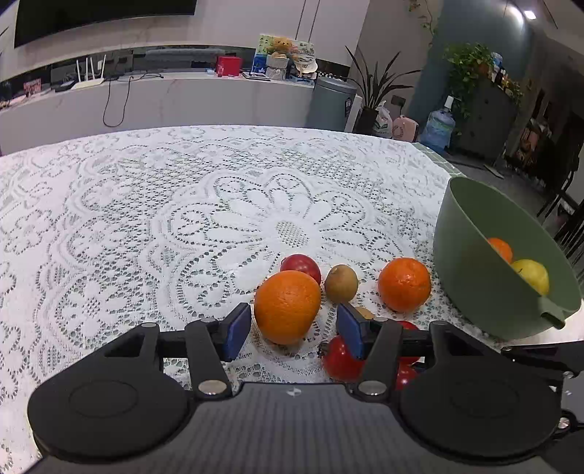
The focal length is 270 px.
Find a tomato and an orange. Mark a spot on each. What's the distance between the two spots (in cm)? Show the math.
Tomato: at (299, 262), depth ≈ 18.8 cm
Orange: at (287, 303), depth ≈ 13.6 cm
Difference across the image ≈ 1.9 cm
Depth difference = 18.8 - 13.6 = 5.2 cm
Total distance = sqrt(difference across the image^2 + depth difference^2) = sqrt(1.9^2 + 5.2^2) = 5.5 cm
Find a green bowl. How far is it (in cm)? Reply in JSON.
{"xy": [481, 283], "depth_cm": 17.2}
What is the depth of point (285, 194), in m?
0.298
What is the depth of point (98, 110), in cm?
108.5
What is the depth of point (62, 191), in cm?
22.3
